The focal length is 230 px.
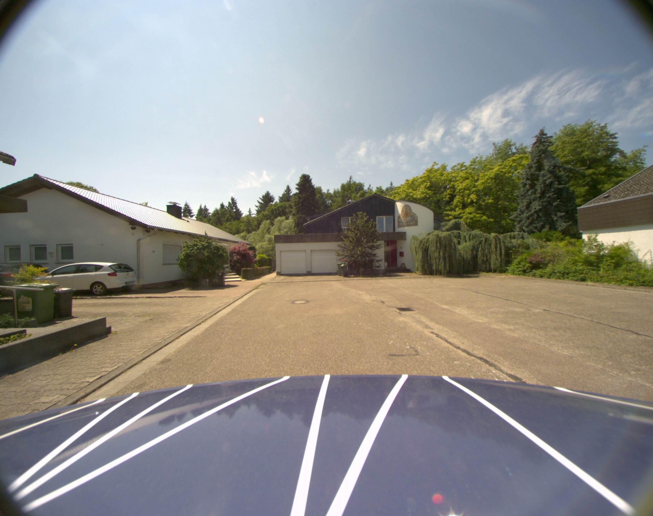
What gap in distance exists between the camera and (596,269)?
11.5 m

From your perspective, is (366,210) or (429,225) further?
(366,210)

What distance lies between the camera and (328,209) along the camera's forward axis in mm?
77307

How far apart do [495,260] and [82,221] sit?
87.2ft

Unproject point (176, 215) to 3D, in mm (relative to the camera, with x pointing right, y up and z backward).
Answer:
(-14627, 4315, -22162)

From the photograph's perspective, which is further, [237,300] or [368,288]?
[368,288]

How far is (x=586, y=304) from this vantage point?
23.3ft

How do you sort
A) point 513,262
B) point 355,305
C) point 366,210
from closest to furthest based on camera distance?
1. point 355,305
2. point 513,262
3. point 366,210

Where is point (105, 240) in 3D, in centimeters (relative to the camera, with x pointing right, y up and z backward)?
(-1266, 112, -1305)

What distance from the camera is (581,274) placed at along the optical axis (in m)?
11.3

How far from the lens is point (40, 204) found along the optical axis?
13.0 meters

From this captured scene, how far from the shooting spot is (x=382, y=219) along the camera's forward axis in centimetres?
2704

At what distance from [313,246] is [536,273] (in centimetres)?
1537

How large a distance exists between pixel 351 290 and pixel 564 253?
38.3ft

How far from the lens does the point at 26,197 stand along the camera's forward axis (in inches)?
513

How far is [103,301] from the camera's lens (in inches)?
393

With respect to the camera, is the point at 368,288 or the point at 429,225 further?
the point at 429,225

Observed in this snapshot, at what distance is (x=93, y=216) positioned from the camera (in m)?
13.0

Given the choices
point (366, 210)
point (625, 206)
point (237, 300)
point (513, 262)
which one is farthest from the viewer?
point (366, 210)

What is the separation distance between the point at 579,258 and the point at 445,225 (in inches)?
376

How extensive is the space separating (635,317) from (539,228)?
92.5 ft

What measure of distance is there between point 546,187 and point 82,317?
135ft

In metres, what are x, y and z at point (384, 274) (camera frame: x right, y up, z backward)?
(4.82, -1.18, -19.62)
